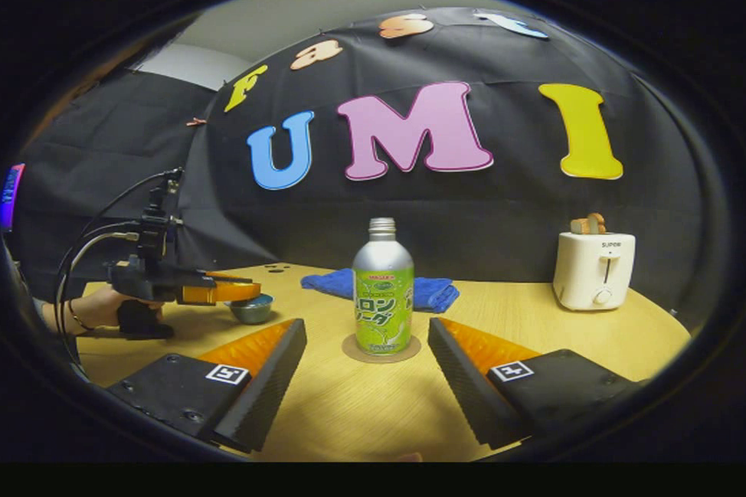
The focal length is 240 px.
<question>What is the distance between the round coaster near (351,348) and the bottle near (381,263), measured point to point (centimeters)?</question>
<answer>15.1 centimeters.</answer>
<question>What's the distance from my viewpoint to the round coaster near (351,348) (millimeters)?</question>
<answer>296 millimeters.</answer>
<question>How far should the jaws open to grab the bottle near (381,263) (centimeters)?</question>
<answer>6.6 centimeters.</answer>
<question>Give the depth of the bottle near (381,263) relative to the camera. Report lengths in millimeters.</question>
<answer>251 millimeters.</answer>
